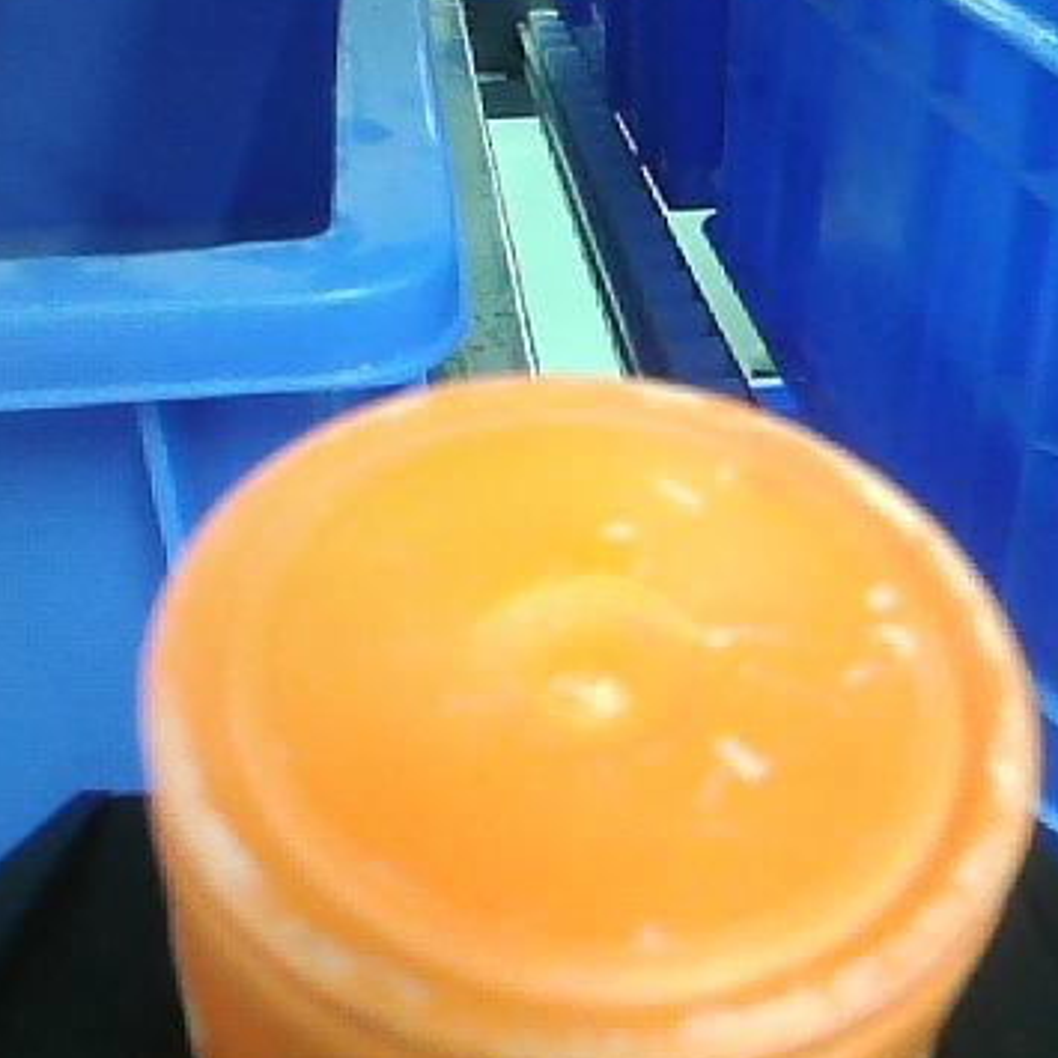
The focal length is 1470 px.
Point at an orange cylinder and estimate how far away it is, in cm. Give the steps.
Position in the image: (591, 734)
Endpoints: (153, 810), (1032, 810)
Size in the image = 1032 − 153 = 879 px
Physical size ≈ 4.4 cm
Depth = focal length × physical size ÷ size in the image = 1470 × 4.4 ÷ 879 = 7.4 cm
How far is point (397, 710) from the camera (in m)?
0.078
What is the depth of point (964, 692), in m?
0.081
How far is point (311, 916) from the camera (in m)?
0.070
